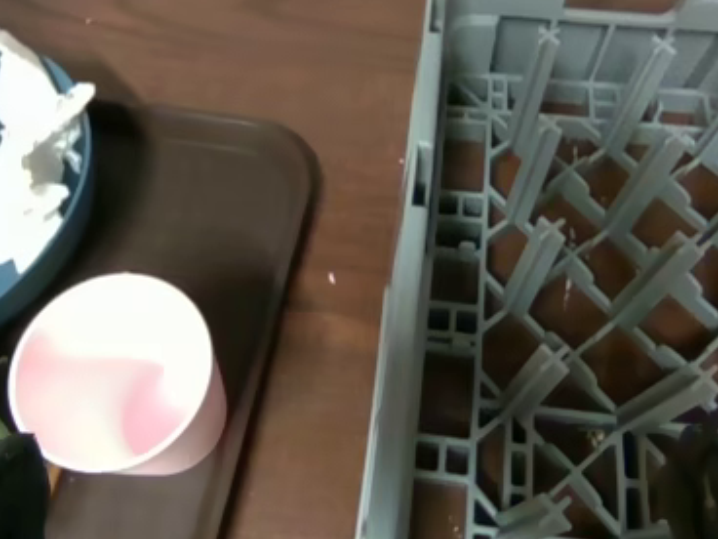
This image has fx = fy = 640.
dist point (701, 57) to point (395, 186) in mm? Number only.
186

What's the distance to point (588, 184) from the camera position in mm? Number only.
358

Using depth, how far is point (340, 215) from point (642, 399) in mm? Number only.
180

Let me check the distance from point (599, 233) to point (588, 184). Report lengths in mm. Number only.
36

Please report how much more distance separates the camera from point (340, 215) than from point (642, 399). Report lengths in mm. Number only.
93

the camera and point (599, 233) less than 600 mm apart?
yes

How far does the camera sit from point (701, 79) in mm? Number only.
365

